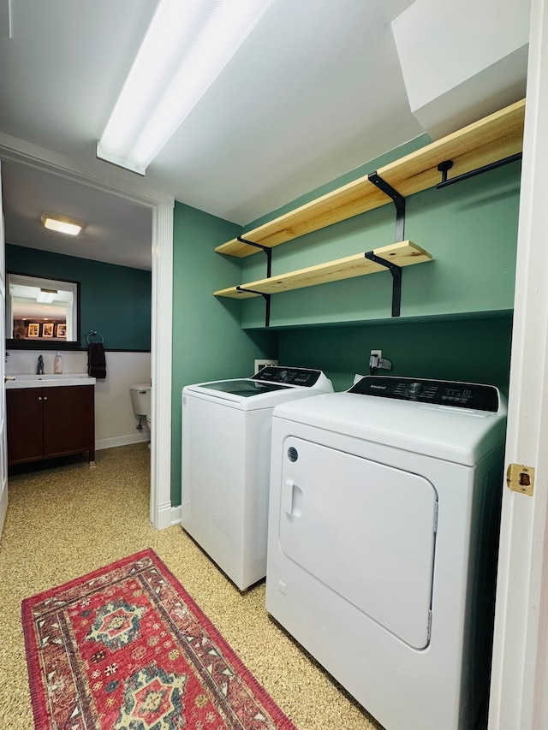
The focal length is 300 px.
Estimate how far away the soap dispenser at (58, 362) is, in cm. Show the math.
Edge pixels: (57, 353), (57, 374)
Real size: about 23.5 cm
Apparent size = 374 - 353 = 21 px
Distance = focal length * real size / apparent size = 300 * 23.5 / 21 = 335.7 cm
